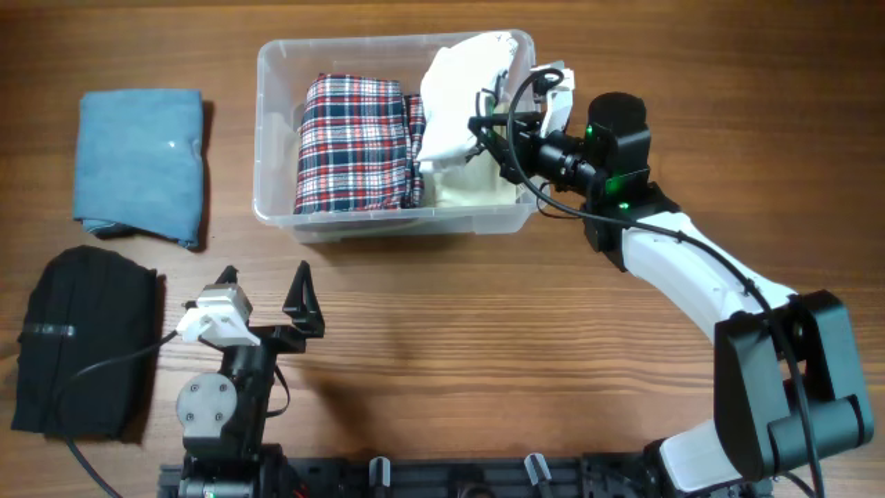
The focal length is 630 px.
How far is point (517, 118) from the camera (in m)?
0.728
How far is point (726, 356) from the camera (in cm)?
45.5
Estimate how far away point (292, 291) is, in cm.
70.2
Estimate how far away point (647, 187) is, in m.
0.675
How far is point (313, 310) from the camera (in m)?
0.733
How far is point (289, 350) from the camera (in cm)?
72.2
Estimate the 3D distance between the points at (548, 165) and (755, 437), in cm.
36.9
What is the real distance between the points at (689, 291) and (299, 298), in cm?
39.8
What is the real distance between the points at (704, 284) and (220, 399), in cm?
44.1
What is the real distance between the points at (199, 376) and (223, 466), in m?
0.108
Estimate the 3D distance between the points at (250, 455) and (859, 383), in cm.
53.8
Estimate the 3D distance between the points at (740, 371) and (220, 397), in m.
0.444
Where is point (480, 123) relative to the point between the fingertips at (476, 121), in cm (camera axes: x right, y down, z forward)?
0.4, 0.6, -1.4
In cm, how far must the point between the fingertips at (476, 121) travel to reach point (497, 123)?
4.3
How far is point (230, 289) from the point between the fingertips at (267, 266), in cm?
5.6
